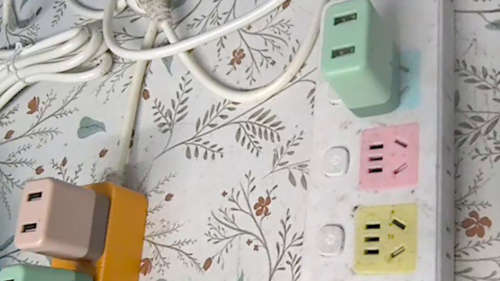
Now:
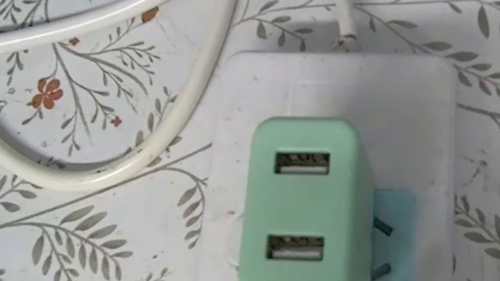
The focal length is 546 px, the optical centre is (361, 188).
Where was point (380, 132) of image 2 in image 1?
[401, 23]
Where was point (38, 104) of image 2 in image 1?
[233, 63]
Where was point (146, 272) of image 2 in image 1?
[292, 135]
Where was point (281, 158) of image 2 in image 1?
[336, 20]
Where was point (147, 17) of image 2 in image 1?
[285, 5]
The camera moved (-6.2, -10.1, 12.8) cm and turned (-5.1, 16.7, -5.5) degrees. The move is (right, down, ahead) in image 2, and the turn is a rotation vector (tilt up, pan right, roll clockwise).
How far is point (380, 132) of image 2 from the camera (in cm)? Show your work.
Match in image 1: (401, 23)
Lens distortion: small, but non-square pixels can throw off triangulation
Depth ≈ 17.0 cm
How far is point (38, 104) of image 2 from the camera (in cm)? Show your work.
Match in image 1: (233, 63)
Lens distortion: small, but non-square pixels can throw off triangulation
Depth ≈ 21.9 cm
